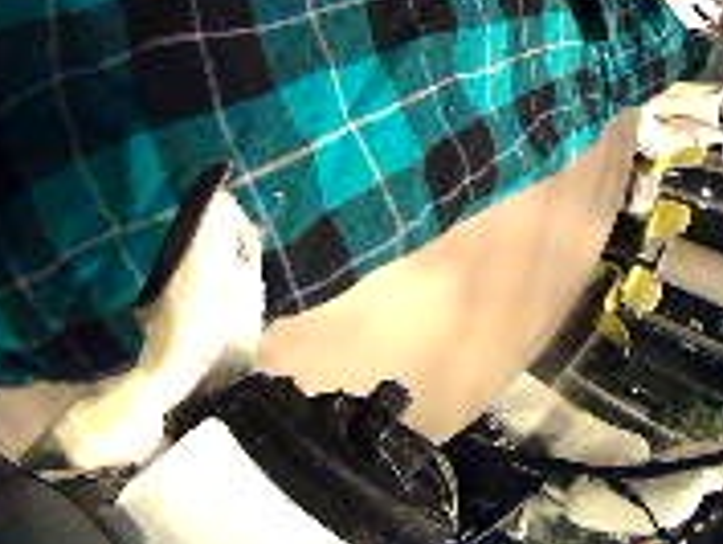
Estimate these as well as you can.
the point at 153,116 distance to camera: 67 mm
the point at 533,349 distance to camera: 415 mm
the point at 153,116 to the point at 479,153 dist: 133 mm
dist the point at 533,349 to the point at 206,112: 469 mm
the point at 194,169 distance from the point at 610,222: 539 mm
